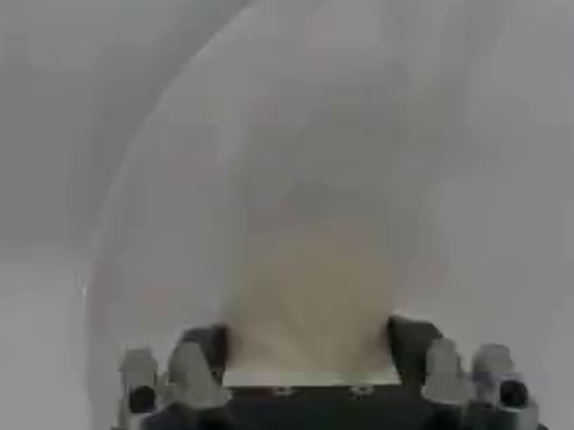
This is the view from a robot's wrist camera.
I'm trying to figure out how much farther back the surface at x=441, y=316 is than the surface at x=88, y=329. Any idea in centimeters? Format: JSON
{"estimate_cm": 4.1}

depth from camera for the surface at x=76, y=360
Measure in centimeters. Format: JSON
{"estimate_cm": 22.4}

Tell me the distance from the camera to the surface at x=225, y=223. Measure in centimeters. Format: JSON
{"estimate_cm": 22.0}

How far apart are the surface at x=441, y=316 and the surface at x=88, y=329 in real space, point to point in centimeters? Format: JSON
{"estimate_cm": 14.6}

